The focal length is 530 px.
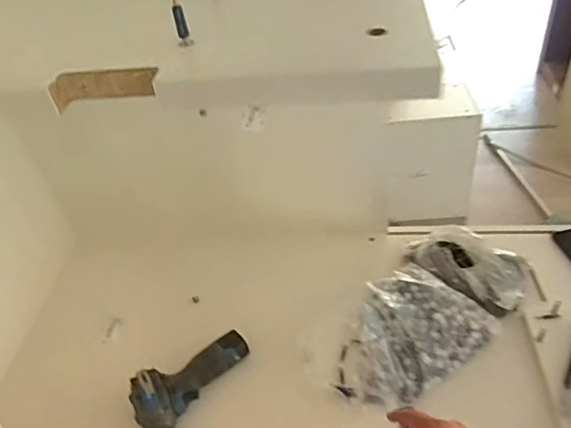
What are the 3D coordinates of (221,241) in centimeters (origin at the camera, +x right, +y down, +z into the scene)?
(-12.3, 5.4, 101.2)

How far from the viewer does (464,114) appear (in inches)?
79.00

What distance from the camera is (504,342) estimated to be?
86.2 centimetres

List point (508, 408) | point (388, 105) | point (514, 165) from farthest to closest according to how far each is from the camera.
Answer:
point (514, 165) → point (388, 105) → point (508, 408)

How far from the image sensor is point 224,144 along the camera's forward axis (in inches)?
39.19

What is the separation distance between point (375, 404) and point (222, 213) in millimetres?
446

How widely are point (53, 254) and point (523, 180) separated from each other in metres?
2.170

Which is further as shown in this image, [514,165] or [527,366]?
[514,165]

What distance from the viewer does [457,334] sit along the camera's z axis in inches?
33.54

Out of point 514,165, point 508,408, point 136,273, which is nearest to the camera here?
point 508,408

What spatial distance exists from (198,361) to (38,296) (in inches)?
12.75

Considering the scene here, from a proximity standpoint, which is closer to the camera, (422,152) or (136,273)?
(136,273)

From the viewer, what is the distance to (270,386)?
840 millimetres

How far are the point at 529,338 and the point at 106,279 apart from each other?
30.36 inches

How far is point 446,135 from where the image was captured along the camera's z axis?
205.1cm

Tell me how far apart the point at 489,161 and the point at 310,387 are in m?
2.167

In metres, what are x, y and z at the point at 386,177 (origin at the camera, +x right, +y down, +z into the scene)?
(0.411, -0.148, 2.152)

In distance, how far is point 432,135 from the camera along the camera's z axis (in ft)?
6.729

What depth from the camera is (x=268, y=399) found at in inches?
32.45

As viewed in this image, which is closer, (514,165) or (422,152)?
(422,152)

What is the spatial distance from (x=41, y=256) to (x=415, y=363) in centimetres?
67.3

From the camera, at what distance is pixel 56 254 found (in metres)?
0.969

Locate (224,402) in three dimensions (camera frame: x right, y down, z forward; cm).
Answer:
(-9.8, 30.1, 82.6)
